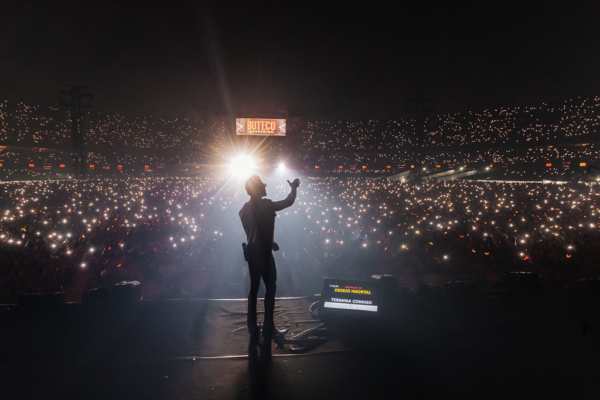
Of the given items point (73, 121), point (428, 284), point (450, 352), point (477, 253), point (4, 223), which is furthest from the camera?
point (73, 121)

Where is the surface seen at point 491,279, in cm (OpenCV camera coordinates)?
(489, 203, 894)

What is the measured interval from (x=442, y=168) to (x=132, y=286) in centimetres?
5493

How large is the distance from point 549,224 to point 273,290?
1426 cm

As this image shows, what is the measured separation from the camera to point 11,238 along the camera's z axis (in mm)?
10109

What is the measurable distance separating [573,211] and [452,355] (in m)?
17.4

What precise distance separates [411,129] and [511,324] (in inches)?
1624

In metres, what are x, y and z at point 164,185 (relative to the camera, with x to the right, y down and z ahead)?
(-12.25, -1.28, 31.83)

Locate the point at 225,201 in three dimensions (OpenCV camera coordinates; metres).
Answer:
(-5.31, 0.08, 24.92)

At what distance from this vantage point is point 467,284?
556 centimetres

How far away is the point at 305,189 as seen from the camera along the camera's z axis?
113 feet

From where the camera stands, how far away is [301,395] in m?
3.02

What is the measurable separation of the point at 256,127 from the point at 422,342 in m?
8.57

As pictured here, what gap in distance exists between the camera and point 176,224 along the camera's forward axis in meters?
13.8

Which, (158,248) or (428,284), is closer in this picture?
(428,284)

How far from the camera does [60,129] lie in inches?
2216

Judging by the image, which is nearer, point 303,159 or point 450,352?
point 450,352

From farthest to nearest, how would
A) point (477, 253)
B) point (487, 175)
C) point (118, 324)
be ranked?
point (487, 175) → point (477, 253) → point (118, 324)

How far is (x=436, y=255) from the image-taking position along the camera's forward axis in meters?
10.1

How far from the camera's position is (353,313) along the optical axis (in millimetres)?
4883

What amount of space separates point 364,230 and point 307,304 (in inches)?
296

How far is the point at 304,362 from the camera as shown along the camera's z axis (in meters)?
3.66

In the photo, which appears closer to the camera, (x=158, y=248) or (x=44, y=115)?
(x=158, y=248)
